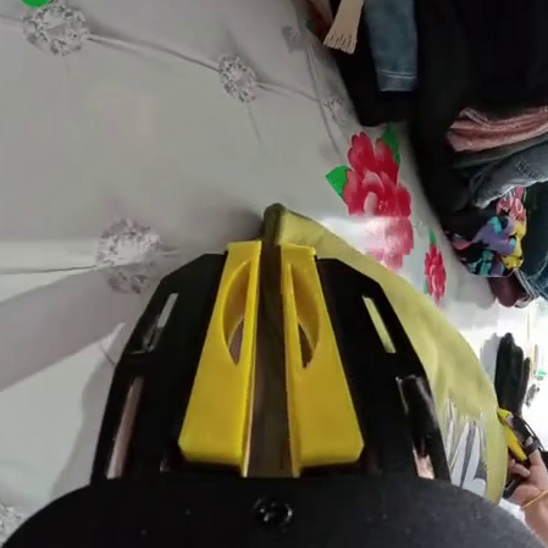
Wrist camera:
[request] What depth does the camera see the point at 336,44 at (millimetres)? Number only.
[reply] 250
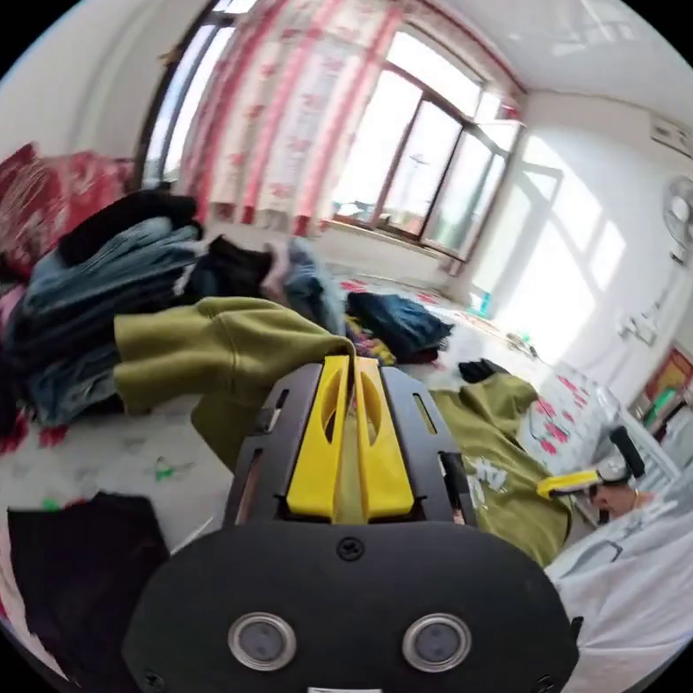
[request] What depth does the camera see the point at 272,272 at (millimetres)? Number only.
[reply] 467
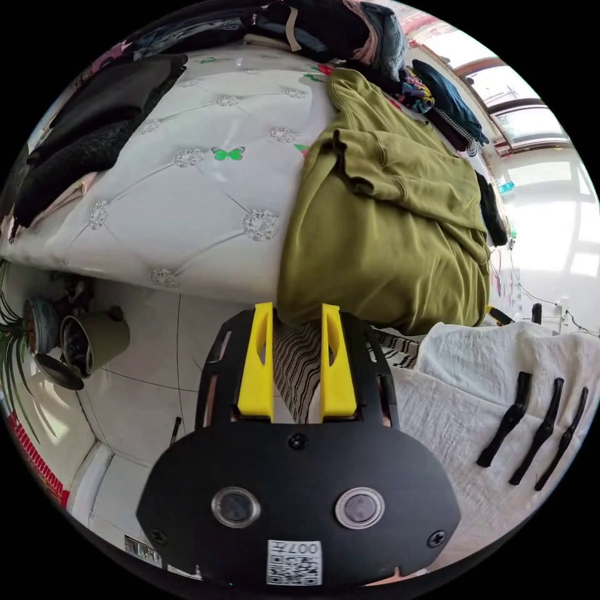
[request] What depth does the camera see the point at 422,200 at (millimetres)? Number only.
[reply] 209
